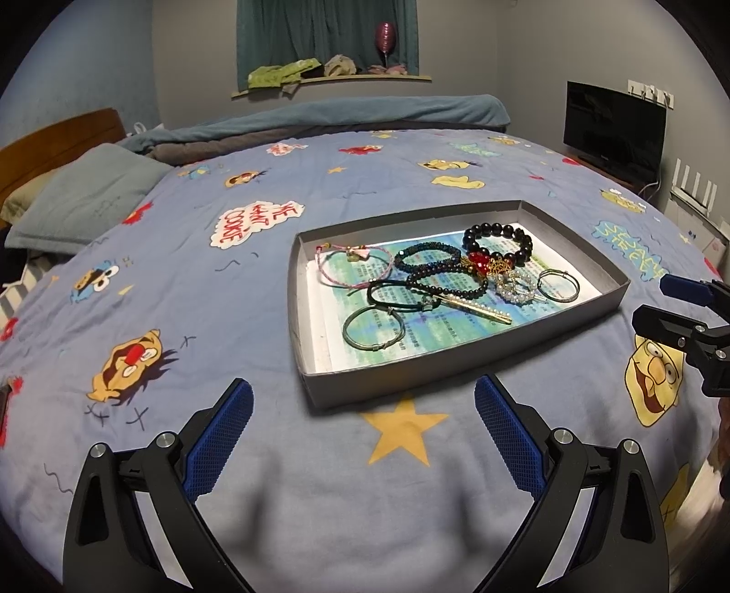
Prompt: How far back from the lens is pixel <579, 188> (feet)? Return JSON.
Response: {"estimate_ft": 1.5}

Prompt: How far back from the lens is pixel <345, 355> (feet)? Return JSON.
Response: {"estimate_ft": 0.6}

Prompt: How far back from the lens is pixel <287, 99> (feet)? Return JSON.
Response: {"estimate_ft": 5.6}

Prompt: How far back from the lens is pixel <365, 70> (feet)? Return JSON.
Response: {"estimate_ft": 6.4}

